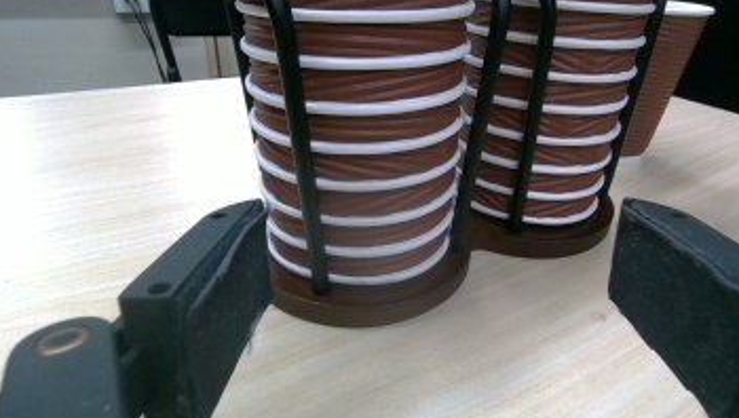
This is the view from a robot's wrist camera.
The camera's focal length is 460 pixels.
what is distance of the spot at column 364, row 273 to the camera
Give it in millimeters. Roughly 184mm
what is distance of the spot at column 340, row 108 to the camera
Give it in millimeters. Roughly 148mm
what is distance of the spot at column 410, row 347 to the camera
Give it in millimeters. Roughly 176mm
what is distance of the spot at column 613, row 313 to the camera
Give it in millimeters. Roughly 192mm
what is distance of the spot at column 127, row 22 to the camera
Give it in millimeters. Roughly 1298mm
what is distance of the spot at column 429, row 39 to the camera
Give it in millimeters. Roughly 146mm
